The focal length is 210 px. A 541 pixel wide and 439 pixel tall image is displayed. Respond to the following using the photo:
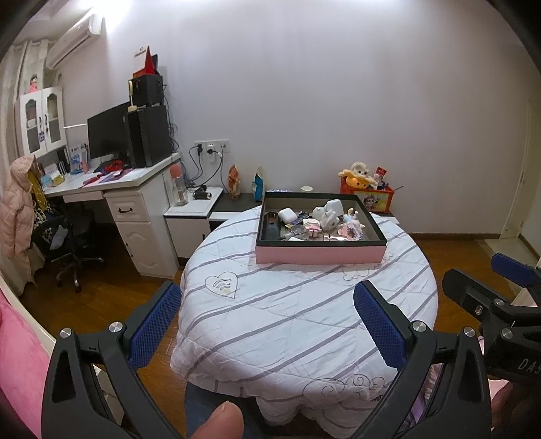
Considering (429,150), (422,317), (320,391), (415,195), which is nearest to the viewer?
(320,391)

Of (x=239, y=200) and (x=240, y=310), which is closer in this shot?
(x=240, y=310)

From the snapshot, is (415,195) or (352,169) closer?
(352,169)

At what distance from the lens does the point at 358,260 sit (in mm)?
412

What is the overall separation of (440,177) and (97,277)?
2932 millimetres

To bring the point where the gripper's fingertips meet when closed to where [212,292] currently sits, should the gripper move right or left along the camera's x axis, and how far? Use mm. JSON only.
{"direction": "left", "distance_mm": 97}

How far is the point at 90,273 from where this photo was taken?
4.115 ft

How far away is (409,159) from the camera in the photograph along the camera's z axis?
123.4 centimetres

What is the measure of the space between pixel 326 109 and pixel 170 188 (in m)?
1.11

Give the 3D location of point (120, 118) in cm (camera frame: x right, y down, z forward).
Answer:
(-103.5, -74.4, 108.2)

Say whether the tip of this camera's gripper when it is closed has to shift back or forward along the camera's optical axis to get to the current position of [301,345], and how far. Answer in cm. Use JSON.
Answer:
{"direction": "forward", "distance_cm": 13.8}

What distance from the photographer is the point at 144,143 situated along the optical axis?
3.302 ft

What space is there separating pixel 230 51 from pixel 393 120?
1173 mm

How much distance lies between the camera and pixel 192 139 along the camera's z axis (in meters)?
1.32

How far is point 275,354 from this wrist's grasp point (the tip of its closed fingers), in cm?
20.4

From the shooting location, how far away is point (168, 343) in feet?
2.89

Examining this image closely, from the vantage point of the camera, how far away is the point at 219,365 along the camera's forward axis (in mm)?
264

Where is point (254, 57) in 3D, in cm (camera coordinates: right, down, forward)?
(-7.2, -102.4, 100.1)

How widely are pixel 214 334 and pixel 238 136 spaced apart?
1.25m

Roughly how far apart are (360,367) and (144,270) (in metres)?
1.44

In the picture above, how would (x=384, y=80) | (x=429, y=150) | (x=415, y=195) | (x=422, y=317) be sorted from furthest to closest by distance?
(x=415, y=195) → (x=429, y=150) → (x=384, y=80) → (x=422, y=317)

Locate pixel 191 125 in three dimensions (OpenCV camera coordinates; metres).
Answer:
(-0.509, -0.664, 1.263)

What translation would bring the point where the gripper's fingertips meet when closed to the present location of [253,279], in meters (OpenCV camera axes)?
(-0.022, 0.076, 0.259)

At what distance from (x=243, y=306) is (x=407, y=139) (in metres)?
1.53

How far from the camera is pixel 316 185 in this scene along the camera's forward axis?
4.676 feet

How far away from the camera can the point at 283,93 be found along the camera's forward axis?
3.669ft

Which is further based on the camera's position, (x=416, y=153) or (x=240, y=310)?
(x=416, y=153)
